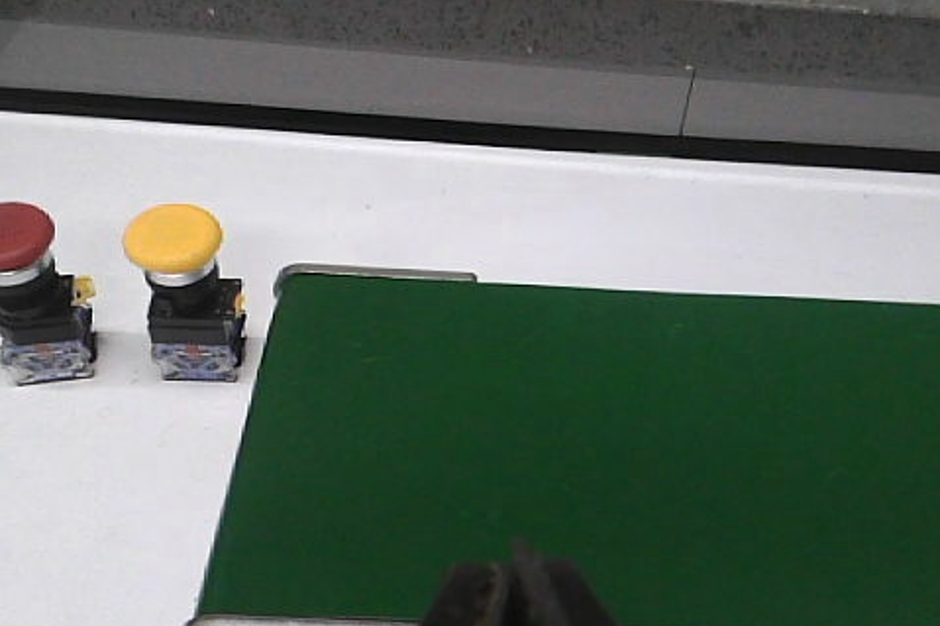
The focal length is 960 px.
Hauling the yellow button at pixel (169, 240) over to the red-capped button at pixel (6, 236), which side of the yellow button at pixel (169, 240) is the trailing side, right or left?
right

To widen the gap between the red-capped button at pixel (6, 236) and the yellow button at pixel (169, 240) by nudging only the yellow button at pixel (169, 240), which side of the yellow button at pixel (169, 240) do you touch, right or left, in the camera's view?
left

